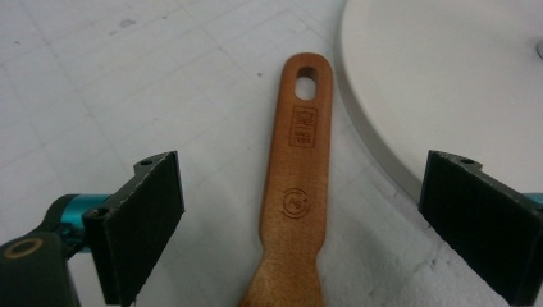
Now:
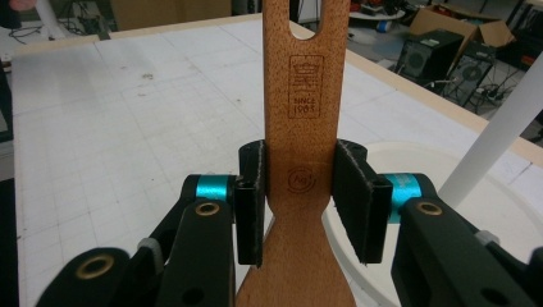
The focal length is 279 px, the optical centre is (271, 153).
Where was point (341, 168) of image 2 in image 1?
on the gripper
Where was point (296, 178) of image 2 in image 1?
moved
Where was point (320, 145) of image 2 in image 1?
moved
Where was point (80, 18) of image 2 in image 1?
out of view
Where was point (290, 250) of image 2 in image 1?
moved
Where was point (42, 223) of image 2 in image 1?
out of view
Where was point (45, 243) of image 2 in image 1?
out of view
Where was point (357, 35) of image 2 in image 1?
out of view
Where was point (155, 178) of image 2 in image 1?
[22, 39]
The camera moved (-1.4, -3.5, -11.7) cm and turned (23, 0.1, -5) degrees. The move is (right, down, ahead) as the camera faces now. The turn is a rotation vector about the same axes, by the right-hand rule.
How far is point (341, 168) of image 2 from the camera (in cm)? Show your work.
Match in image 1: it moves with the camera, so can't triangulate
Depth by eye: about 8.7 cm
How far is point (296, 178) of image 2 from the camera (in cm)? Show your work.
Match in image 1: it moved, so can't triangulate
Depth by eye: about 9.3 cm
